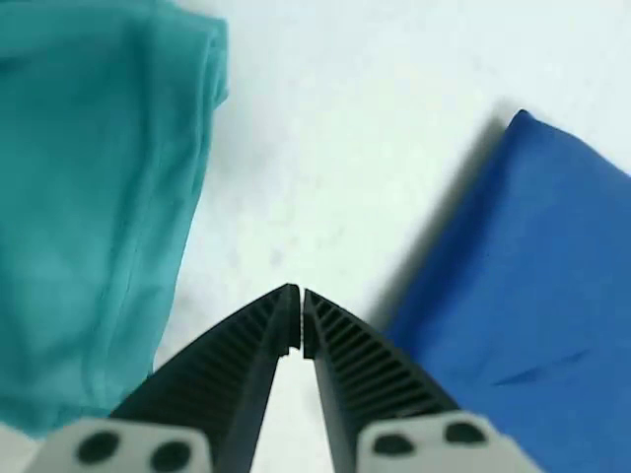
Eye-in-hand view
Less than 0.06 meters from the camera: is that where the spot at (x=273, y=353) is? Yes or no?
No
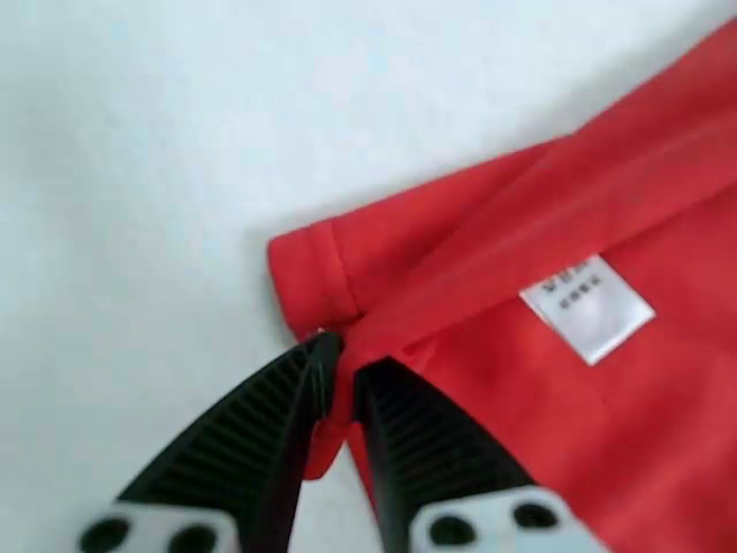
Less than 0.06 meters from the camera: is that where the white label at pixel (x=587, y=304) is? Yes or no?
No
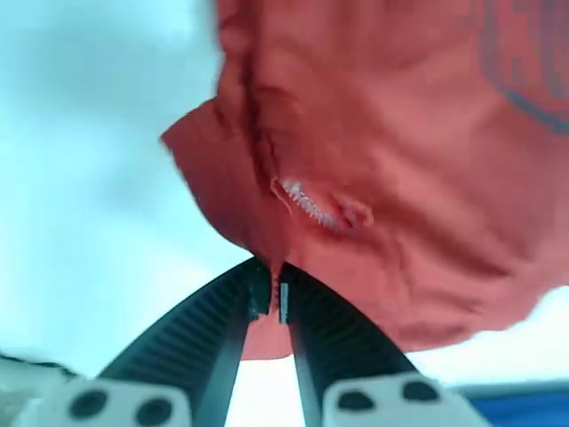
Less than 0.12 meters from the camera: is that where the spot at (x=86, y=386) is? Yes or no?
Yes
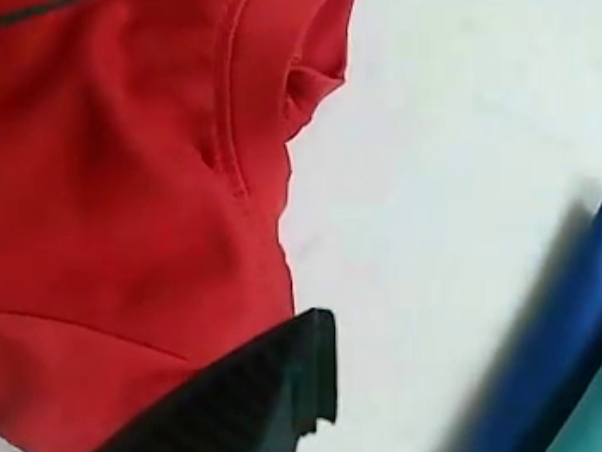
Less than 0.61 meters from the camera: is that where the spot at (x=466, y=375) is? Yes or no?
Yes
